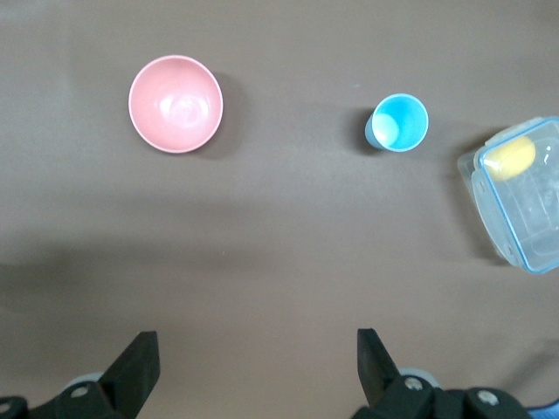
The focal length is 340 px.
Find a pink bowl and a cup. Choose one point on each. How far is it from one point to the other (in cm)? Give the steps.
Pink bowl: at (175, 99), depth ≈ 51.6 cm
Cup: at (396, 127), depth ≈ 52.4 cm
Offset across the image ≈ 34.4 cm
Depth offset = 52.4 − 51.6 = 0.8 cm
Total distance = √(offset across the image² + depth offset²) = √(34.4² + 0.8²) = 34.4 cm
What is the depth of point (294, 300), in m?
0.559
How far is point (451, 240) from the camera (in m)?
0.549
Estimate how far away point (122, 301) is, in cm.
56.0
